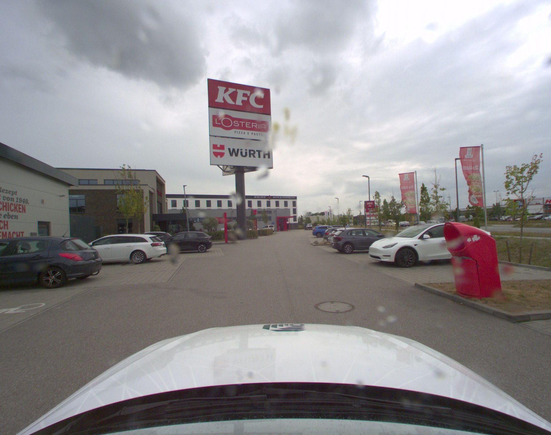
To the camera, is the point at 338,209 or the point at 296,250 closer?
the point at 296,250

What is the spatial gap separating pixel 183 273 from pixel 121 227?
32.5 m

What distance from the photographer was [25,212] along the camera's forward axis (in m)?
14.9

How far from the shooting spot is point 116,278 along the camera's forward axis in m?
8.67

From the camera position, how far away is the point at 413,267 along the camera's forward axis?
30.0 ft

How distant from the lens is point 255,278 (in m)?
8.07

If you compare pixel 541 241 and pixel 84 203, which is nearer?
pixel 541 241

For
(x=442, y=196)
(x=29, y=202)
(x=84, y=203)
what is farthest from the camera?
(x=84, y=203)

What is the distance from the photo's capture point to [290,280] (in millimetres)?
7455

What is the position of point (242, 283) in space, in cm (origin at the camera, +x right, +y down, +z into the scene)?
(-93, 189, 731)

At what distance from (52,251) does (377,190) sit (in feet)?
106

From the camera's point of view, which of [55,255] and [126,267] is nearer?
[55,255]

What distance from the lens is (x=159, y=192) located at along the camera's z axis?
3927 cm

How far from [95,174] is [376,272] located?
36.4 meters

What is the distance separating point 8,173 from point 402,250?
19.6m

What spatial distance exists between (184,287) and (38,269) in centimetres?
429

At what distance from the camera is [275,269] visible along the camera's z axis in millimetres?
9588

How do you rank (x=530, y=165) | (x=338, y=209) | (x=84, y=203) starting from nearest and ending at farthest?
(x=530, y=165) < (x=84, y=203) < (x=338, y=209)

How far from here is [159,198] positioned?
39290 millimetres

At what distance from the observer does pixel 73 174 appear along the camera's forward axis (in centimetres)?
3232

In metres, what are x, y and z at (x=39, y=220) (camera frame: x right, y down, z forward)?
(-14.54, 0.22, 16.09)

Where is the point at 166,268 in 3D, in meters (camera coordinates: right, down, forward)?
(-4.54, 2.13, 10.74)

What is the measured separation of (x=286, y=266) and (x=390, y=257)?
394cm
